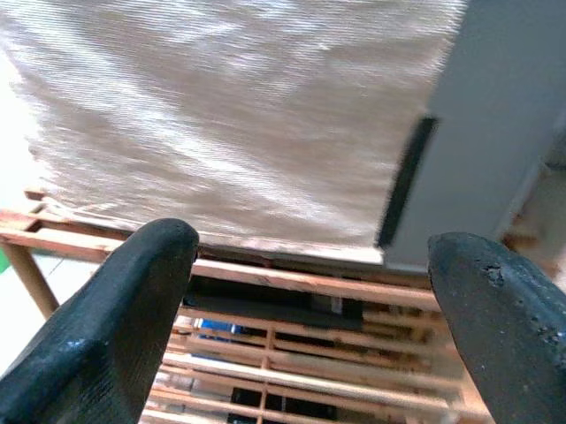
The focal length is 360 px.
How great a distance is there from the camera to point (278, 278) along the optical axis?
356 millimetres

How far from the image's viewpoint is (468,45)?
0.218 m

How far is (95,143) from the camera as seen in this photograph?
11.53 inches

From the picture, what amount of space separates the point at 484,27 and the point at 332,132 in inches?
4.30

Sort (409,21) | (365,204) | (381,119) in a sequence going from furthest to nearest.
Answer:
(365,204)
(381,119)
(409,21)

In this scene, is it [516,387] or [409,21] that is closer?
[516,387]

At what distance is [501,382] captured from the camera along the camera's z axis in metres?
0.071

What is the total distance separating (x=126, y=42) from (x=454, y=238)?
23.9 centimetres

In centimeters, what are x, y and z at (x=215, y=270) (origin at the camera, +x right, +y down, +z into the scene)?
(-6.9, 6.4, 36.4)

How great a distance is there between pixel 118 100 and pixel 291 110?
0.128m

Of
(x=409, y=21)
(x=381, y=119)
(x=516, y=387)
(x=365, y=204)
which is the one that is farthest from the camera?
(x=365, y=204)

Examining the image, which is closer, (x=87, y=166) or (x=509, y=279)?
(x=509, y=279)

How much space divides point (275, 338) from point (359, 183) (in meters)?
0.333

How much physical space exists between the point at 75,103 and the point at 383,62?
0.226 m

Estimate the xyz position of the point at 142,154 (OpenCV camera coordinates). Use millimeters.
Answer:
(-114, -44, 290)

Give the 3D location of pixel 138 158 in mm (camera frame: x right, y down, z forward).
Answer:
(-120, -41, 295)

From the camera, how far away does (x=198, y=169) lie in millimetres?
293

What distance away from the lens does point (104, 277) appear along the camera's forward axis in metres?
0.066

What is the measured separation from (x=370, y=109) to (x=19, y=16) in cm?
24.7

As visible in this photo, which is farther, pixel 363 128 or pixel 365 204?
pixel 365 204

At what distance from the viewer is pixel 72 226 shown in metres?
0.379

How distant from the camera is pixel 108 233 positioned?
369mm

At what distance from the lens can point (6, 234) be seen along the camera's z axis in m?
0.370
